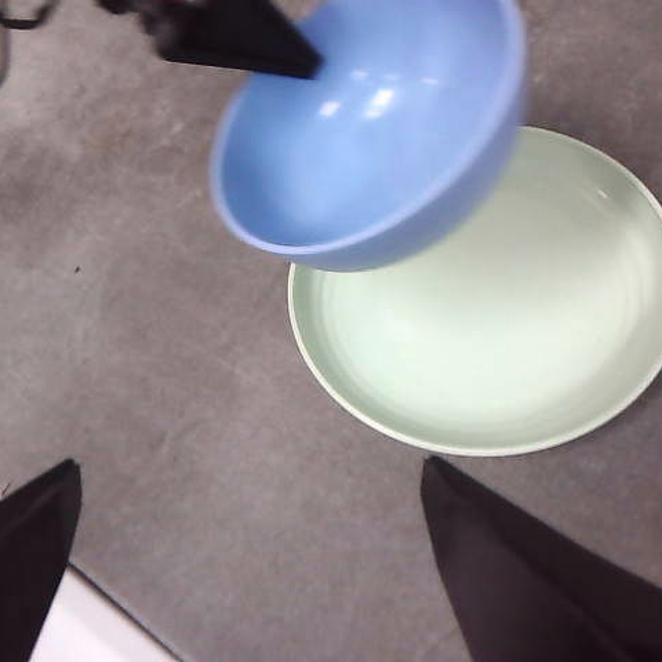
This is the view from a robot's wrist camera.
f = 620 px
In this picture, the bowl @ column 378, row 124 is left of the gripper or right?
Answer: right
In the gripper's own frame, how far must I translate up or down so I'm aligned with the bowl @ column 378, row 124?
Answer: up 5.6 centimeters
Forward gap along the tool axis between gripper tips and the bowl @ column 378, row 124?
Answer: 19.9 centimeters
